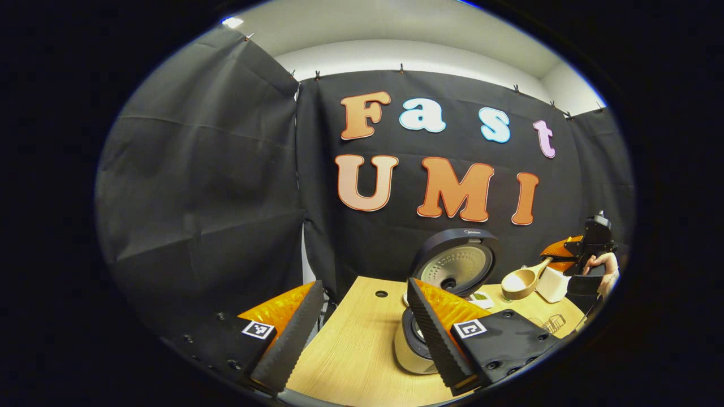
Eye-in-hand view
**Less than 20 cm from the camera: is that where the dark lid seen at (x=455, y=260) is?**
nope

